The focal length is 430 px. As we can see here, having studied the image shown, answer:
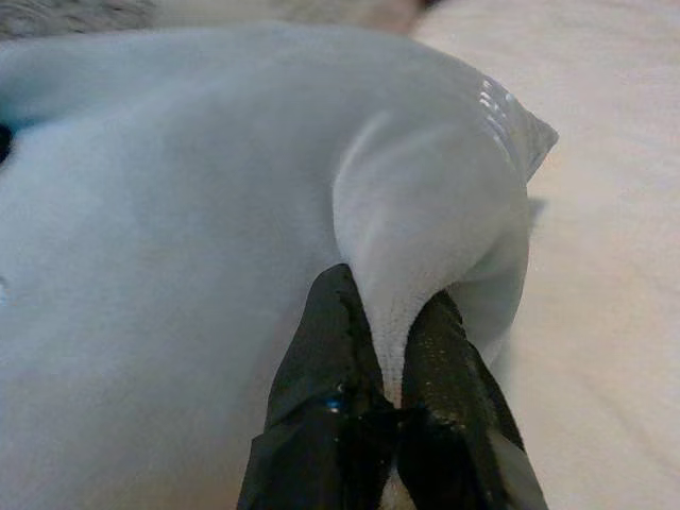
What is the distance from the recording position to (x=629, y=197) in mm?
344

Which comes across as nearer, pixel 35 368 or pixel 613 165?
pixel 35 368

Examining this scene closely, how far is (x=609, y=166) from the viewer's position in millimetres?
381

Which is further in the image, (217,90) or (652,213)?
(652,213)

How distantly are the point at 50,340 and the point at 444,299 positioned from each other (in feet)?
0.250

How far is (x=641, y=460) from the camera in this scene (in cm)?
20.6

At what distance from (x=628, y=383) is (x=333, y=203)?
0.223 meters

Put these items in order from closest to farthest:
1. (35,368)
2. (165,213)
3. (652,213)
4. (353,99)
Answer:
(35,368) → (165,213) → (353,99) → (652,213)

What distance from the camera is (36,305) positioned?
8.7cm

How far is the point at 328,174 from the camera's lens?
11.0cm

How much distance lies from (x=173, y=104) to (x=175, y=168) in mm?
22

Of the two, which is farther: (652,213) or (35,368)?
(652,213)

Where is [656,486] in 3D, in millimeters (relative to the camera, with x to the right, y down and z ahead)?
(148, 109, 198)

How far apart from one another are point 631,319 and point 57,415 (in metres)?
0.295

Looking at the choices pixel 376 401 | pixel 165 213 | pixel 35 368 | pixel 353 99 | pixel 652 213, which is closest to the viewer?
pixel 376 401

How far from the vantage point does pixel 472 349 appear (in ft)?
0.220

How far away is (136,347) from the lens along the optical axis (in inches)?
3.42

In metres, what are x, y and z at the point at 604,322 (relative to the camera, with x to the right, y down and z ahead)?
(0.166, 0.045, 0.264)

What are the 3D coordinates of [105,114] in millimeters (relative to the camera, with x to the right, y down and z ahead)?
(-64, -38, 118)

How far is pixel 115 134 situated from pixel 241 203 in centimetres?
4.1

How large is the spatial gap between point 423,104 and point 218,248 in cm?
7.2

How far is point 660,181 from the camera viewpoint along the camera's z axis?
350 mm

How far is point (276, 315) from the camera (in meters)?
0.095
